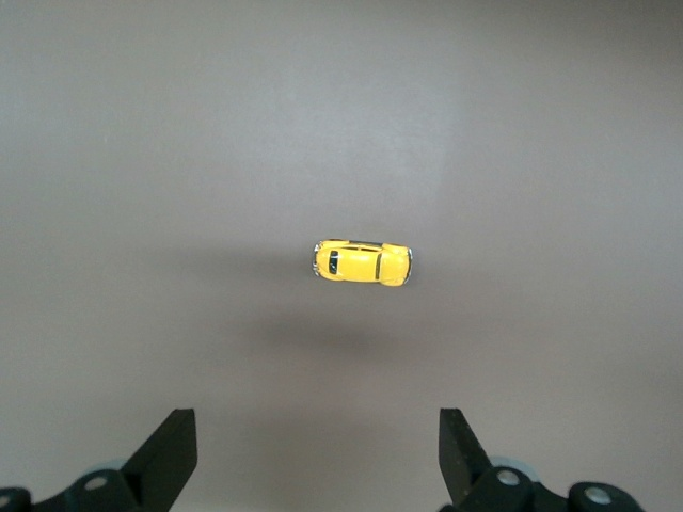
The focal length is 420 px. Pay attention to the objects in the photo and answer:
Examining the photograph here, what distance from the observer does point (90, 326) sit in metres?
0.484

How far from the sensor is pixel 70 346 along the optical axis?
487mm

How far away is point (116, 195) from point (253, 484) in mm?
387

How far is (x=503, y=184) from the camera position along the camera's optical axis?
0.466 metres

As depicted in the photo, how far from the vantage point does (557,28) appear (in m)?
0.441

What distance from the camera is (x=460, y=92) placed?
45.0 centimetres

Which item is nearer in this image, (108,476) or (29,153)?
(108,476)

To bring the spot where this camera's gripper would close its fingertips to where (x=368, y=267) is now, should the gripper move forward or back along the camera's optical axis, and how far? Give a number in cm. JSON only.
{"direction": "forward", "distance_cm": 27.7}

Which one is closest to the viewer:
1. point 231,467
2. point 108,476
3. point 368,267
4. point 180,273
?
point 108,476

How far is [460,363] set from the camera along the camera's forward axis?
498mm

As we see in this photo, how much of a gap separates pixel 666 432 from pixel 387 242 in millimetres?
428

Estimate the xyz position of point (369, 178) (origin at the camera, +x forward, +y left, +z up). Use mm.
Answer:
(463, -28, 92)

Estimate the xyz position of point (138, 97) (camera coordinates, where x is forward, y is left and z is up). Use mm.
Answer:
(446, 225, 177)

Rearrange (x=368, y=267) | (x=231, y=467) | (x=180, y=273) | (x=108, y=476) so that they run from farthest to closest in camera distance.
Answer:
(x=231, y=467) > (x=180, y=273) > (x=368, y=267) > (x=108, y=476)

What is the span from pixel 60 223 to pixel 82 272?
0.197 feet

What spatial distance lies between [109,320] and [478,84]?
499mm

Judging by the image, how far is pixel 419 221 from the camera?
47.2cm

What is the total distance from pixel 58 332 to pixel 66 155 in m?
0.206

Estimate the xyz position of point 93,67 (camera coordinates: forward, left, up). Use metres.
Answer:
(0.441, 0.271, 0.208)

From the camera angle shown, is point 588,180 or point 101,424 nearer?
point 588,180

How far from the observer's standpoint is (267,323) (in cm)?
48.7

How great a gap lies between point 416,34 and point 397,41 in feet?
0.071

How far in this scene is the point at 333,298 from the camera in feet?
1.590

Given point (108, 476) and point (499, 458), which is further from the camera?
point (499, 458)

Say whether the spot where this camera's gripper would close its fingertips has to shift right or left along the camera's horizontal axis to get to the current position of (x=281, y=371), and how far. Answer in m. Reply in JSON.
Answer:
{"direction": "left", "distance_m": 0.066}

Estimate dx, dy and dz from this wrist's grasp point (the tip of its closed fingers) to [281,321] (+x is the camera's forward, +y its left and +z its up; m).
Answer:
(0.323, 0.065, -0.010)

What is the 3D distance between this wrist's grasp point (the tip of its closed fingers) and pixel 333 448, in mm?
388
